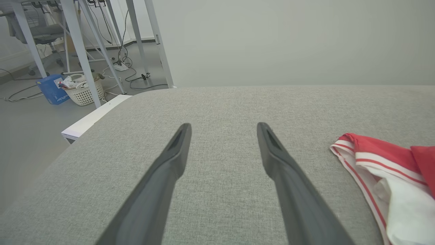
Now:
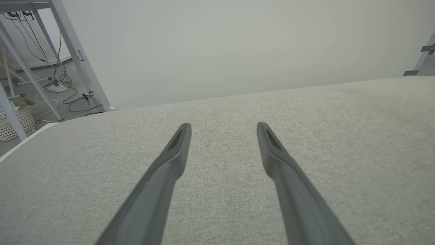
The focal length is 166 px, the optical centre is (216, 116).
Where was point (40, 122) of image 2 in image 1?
[108, 94]
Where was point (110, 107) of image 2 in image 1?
[173, 85]
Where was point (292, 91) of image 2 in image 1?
[350, 86]
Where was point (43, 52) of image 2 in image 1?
[110, 35]
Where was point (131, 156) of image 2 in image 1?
[212, 119]
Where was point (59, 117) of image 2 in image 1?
[123, 92]
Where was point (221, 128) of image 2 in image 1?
[284, 108]
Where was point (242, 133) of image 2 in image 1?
[303, 114]
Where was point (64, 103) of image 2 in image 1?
[126, 81]
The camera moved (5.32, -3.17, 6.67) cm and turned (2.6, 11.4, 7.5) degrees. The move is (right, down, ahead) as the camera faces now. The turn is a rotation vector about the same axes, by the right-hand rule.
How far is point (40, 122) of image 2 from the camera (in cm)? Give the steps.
In image 1: (108, 94)
Lens distortion: too large to triangulate
Estimated depth ~ 106.3 cm
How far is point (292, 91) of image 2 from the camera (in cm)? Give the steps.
In image 1: (350, 86)
Lens distortion: small
Corrected for the turn = (350, 86) rotated by (-2.6, -11.4, -7.5) degrees = (298, 84)
Parallax in y = 84 - 91 = -7 px, too small to triangulate
Estimated depth ~ 37.7 cm
